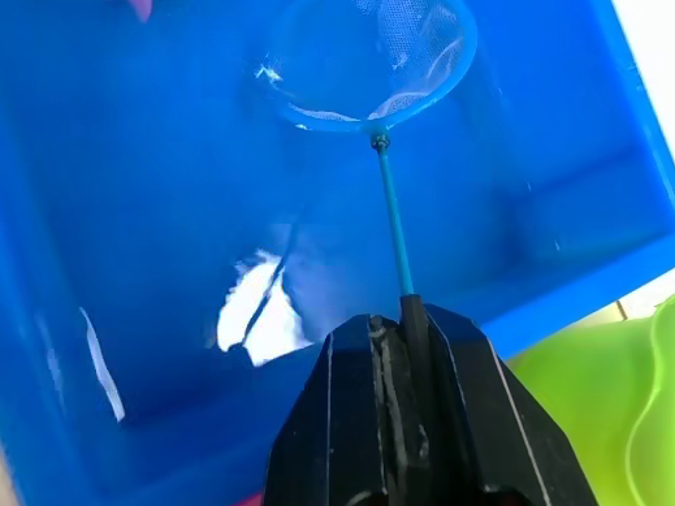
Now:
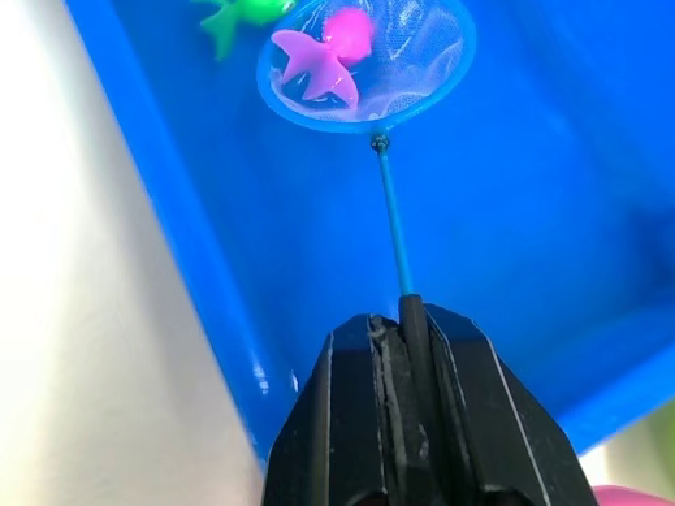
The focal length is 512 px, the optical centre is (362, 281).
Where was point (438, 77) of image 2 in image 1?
moved
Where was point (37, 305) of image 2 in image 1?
out of view
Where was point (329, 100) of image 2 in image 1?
moved
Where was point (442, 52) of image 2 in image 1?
moved
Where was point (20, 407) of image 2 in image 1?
out of view
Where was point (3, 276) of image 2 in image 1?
out of view
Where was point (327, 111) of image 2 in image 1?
moved
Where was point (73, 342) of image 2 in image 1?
out of view
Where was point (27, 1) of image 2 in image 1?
out of view
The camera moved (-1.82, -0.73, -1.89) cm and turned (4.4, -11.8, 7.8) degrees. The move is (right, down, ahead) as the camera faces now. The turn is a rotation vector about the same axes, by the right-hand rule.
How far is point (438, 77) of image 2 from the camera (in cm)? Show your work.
Same point in image 1: it moved, so can't triangulate
Estimated depth ≈ 16.7 cm
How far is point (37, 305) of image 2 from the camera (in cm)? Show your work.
Same point in image 1: out of view, so can't triangulate
Estimated depth ≈ 18.6 cm
